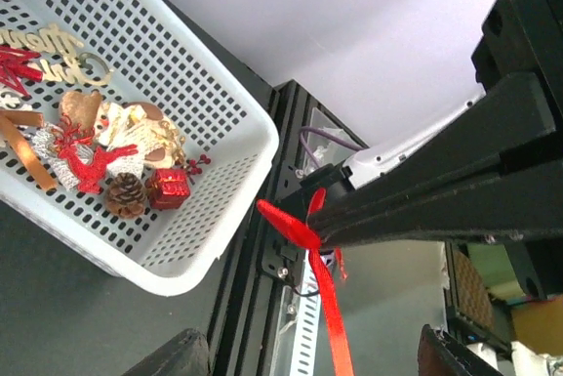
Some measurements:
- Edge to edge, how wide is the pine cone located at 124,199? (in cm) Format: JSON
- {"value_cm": 3.8}
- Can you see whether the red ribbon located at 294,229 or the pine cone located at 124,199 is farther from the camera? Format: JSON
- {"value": "pine cone"}
